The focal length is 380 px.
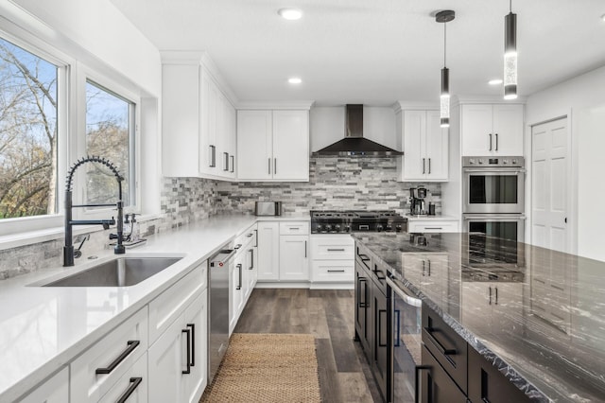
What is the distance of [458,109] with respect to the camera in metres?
4.95

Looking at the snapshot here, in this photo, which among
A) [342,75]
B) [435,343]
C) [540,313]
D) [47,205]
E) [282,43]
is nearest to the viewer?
[540,313]

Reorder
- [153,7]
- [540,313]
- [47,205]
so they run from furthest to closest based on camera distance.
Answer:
1. [153,7]
2. [47,205]
3. [540,313]

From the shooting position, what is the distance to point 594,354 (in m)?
0.78

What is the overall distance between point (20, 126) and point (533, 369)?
2.22 m

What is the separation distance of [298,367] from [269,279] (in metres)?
2.22

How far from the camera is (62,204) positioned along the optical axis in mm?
2100

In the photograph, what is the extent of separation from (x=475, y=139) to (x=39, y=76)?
4.63 metres

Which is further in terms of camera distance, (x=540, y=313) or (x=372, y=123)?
(x=372, y=123)

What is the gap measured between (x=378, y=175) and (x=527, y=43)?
2712 millimetres

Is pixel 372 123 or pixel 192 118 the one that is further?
pixel 372 123

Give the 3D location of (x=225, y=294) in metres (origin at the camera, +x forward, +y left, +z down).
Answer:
(2.74, 0.55, 0.67)

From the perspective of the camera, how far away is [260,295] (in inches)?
180

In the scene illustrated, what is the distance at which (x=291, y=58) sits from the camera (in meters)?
3.42

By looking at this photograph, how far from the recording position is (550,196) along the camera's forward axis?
14.6ft

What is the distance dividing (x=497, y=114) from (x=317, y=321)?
3.48 metres

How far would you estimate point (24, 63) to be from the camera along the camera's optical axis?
1.87 metres

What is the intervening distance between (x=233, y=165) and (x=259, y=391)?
311 cm

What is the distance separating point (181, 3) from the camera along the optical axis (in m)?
2.44

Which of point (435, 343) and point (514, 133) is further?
point (514, 133)

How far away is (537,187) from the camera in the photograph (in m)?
4.71

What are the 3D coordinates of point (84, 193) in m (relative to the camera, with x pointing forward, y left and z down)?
(2.29, 1.31, -0.05)

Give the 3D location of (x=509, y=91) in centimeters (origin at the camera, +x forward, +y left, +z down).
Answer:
(173, -94, -50)
